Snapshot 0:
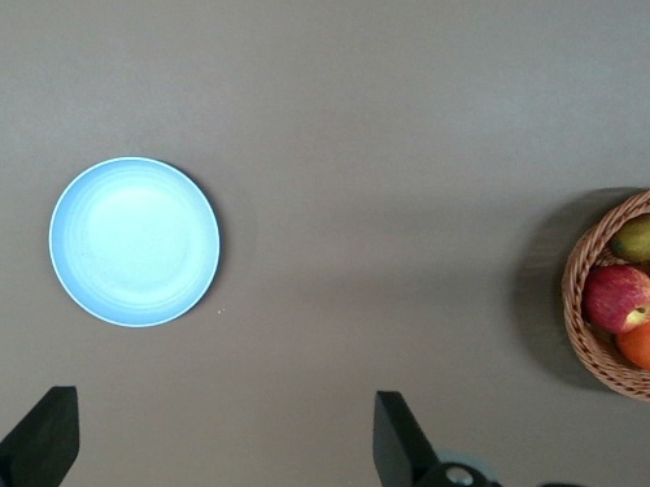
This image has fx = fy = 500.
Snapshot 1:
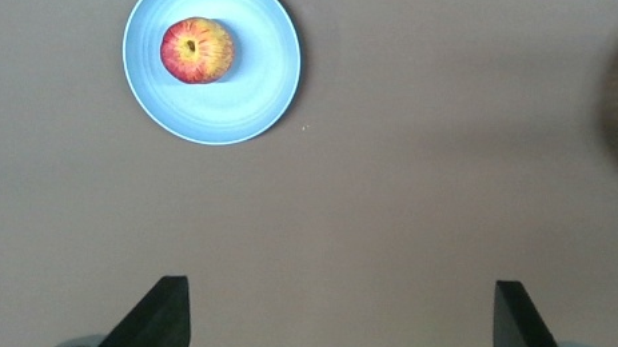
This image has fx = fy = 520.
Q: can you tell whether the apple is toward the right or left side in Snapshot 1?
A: left
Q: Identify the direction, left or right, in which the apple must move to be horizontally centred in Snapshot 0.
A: left
